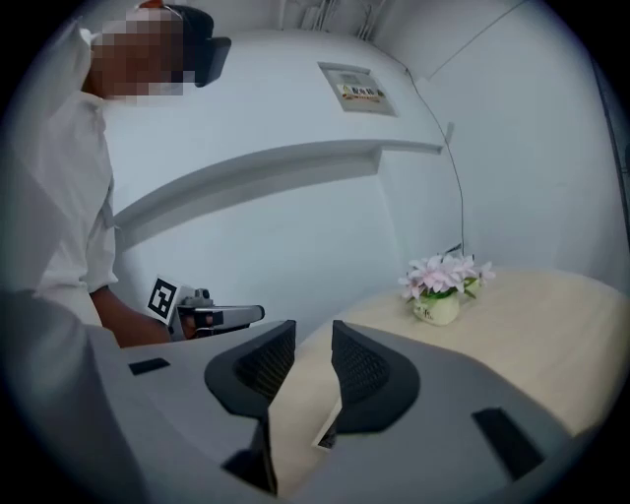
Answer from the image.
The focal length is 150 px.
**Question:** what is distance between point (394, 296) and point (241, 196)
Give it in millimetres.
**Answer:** 836 millimetres

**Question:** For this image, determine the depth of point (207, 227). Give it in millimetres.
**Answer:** 662 millimetres

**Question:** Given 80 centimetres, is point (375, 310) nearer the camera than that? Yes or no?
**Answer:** yes

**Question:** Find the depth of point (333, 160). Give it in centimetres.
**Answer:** 81.5 centimetres

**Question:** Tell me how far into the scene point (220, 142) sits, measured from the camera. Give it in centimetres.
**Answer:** 52.7 centimetres

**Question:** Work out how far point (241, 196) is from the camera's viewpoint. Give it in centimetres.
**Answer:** 70.3 centimetres

